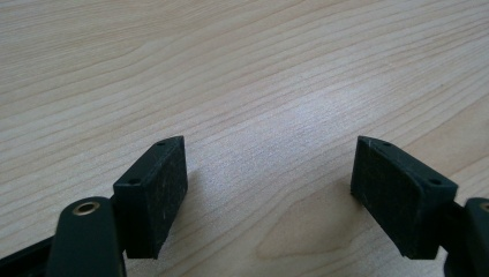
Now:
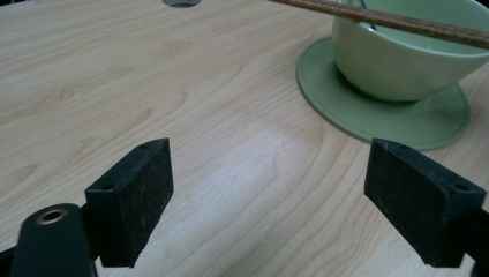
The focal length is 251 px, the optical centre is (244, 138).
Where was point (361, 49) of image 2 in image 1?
out of view
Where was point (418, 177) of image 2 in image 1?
on the gripper
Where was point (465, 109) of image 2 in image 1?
out of view
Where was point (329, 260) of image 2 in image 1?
out of view
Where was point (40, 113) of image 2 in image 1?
out of view
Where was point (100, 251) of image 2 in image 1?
on the gripper
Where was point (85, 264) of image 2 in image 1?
on the gripper
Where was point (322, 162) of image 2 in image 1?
out of view
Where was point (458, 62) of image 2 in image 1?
out of view
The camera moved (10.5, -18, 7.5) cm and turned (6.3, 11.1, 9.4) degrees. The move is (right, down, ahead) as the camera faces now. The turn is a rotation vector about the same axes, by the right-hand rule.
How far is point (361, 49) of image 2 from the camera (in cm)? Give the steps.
Match in image 1: out of view, so can't triangulate
Depth ≈ 18.1 cm
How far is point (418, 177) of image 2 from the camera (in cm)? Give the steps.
Match in image 1: it moves with the camera, so can't triangulate
Depth ≈ 7.1 cm
